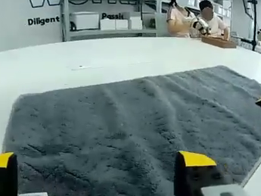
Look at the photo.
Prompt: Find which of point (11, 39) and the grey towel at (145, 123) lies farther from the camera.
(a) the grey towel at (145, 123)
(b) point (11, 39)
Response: b

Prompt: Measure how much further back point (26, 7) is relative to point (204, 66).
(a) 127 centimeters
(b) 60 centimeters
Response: a

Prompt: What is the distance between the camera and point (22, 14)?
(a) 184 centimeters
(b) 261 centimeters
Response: a

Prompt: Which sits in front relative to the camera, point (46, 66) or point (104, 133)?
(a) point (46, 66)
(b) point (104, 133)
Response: b

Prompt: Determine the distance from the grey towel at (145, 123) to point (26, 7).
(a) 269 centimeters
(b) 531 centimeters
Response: a

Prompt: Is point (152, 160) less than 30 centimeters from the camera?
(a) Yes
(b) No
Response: a

